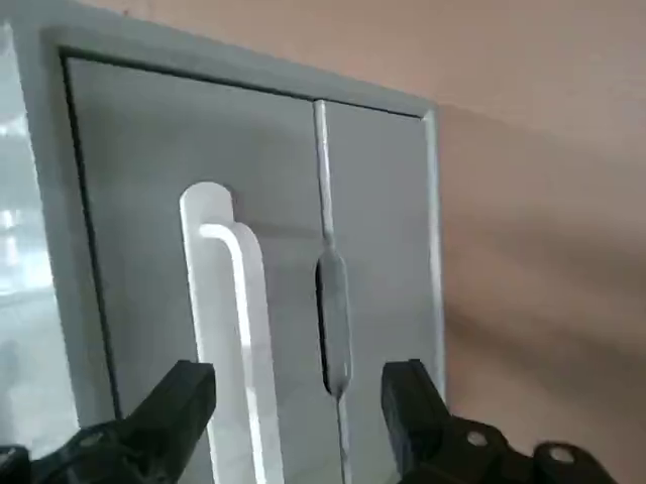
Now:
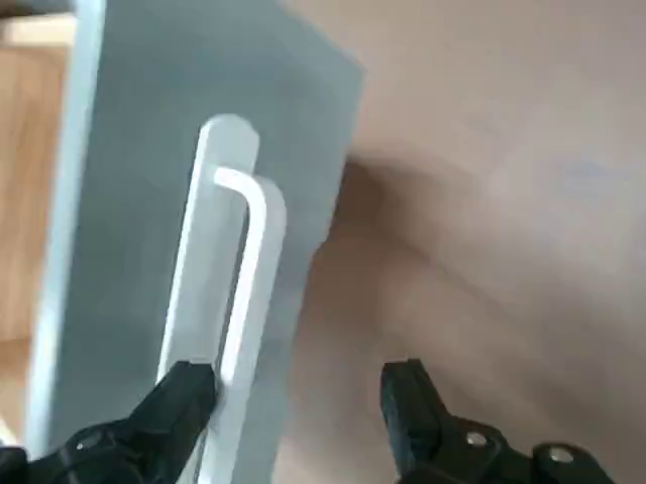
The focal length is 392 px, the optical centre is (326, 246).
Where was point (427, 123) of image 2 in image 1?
out of view
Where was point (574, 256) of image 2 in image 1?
out of view
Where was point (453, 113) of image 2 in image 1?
out of view
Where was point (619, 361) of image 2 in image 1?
out of view
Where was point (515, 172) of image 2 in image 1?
out of view
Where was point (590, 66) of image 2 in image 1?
out of view
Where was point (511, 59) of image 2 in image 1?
out of view
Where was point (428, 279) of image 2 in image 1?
out of view
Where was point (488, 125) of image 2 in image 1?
out of view
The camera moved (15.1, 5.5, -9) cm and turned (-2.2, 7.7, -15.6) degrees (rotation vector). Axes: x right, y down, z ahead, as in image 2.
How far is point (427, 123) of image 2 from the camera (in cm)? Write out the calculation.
Match in image 1: out of view, so can't triangulate
Depth by eye ≈ 36.6 cm
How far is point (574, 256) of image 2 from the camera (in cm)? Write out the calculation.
Match in image 1: out of view, so can't triangulate
Depth by eye ≈ 29.9 cm
